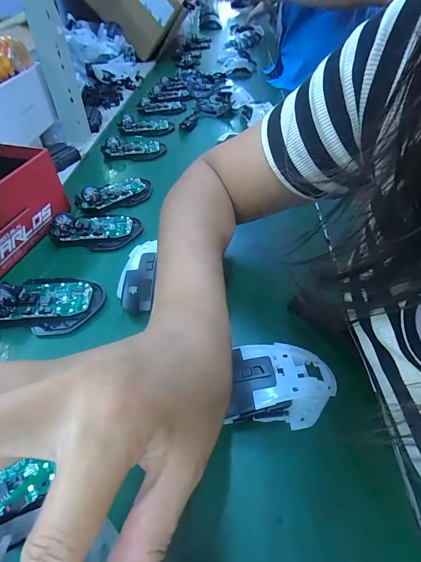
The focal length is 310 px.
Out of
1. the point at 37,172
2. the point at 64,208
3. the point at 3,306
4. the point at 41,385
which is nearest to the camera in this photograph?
the point at 41,385

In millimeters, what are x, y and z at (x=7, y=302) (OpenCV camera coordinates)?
(-206, 22, 318)

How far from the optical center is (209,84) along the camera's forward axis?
33.45 inches

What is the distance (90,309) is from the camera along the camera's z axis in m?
0.325

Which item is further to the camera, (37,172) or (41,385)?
(37,172)

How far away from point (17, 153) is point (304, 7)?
30.34 inches

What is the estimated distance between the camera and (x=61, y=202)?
43.9 cm

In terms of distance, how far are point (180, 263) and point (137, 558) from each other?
0.527 ft

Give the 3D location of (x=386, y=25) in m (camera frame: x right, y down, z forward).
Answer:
(0.102, -0.148, 0.182)

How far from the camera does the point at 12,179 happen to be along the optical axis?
0.358 meters

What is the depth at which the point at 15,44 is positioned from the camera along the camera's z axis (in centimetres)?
48.4

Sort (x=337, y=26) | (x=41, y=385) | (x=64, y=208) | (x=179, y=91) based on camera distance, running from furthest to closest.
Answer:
(x=179, y=91) > (x=337, y=26) > (x=64, y=208) > (x=41, y=385)

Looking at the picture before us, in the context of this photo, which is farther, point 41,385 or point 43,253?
point 43,253

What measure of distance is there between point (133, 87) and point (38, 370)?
0.992 meters

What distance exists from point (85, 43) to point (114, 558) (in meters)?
1.194

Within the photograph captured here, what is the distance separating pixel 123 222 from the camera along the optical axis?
1.397 feet

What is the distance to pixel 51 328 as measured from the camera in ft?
1.027

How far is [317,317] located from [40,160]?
37.2 centimetres

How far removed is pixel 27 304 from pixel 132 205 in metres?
0.210

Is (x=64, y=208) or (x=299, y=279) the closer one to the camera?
(x=299, y=279)

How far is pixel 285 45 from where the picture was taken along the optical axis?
814 mm

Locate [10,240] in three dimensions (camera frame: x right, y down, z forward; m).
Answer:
(-0.235, -0.048, 0.368)

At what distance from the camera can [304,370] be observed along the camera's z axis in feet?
0.833
